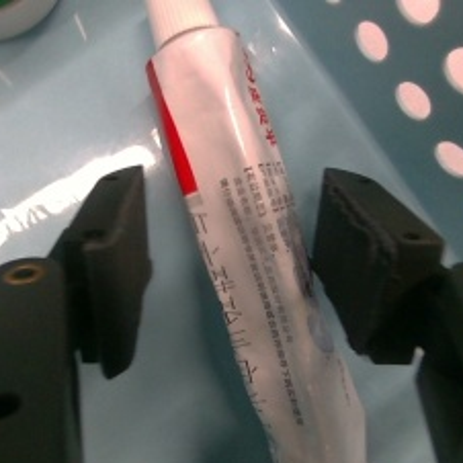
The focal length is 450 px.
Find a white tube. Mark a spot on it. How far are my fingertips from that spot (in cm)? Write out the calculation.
Where the fingertips would meet: at (222, 226), depth: about 10.8 cm
White tube: at (250, 267), depth: about 9.1 cm
Forward = object depth - fingertip depth = 9.1 - 10.8 = -1.7 cm
Right of the fingertips: about 0.5 cm
Down from the fingertips: about 0.9 cm
Straight-line distance = sqrt(forward^2 + right^2 + down^2) = sqrt((-1.7)^2 + 0.5^2 + 0.9^2) = 2.0 cm
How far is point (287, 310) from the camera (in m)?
0.09
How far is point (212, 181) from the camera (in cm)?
9.1
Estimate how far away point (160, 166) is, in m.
0.11
